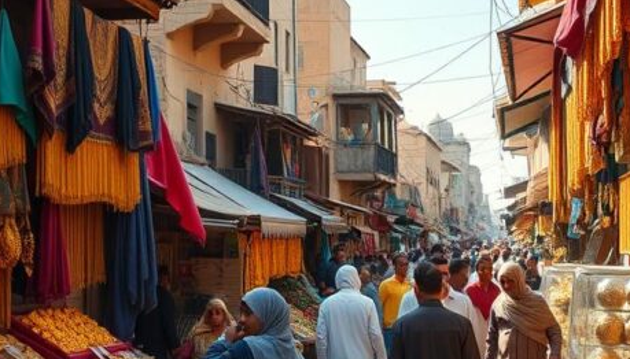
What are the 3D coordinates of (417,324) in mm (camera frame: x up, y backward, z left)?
(-775, -5662, -550)

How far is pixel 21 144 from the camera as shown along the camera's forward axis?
6.82m

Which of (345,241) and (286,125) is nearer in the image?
(286,125)

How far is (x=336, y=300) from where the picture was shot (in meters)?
8.58

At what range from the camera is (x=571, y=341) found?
747cm

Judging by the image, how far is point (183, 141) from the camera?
61.8 ft

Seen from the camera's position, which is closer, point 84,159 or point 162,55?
point 84,159

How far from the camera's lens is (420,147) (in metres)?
62.8

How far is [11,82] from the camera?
6.68 metres

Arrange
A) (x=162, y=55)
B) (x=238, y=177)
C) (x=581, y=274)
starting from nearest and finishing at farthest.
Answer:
(x=581, y=274) → (x=162, y=55) → (x=238, y=177)

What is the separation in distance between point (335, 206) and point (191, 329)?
1605 cm

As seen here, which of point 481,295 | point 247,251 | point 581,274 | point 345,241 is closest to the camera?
point 581,274

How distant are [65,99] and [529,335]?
3.81 meters

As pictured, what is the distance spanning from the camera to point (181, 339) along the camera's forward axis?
11.8 meters

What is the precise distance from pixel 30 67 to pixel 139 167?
5.78 ft

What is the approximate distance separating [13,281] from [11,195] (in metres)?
1.11

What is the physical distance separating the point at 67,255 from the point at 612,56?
4384mm

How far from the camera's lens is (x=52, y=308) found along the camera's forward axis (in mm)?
8088

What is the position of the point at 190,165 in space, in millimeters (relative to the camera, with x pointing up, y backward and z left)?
(233, -16963, 2021)

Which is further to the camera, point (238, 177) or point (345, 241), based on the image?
point (345, 241)

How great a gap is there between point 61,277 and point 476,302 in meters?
4.18

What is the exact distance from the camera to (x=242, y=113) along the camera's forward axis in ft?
70.3

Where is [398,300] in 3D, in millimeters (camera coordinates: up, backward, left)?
(-1257, -10939, -865)
